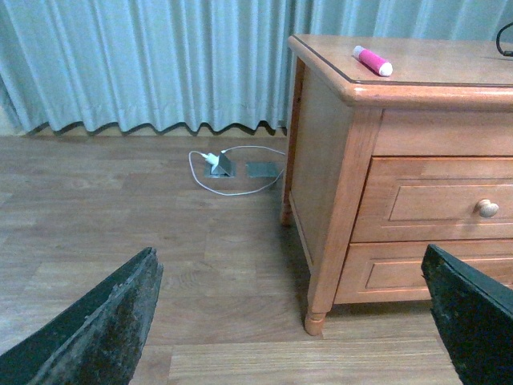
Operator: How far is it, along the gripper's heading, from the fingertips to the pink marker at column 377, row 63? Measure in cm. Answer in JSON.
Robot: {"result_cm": 33.9}
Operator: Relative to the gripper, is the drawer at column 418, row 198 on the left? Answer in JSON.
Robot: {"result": false}
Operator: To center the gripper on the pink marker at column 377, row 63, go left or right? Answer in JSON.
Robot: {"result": "right"}
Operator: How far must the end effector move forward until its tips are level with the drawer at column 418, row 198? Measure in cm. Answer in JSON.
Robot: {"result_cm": 32.0}
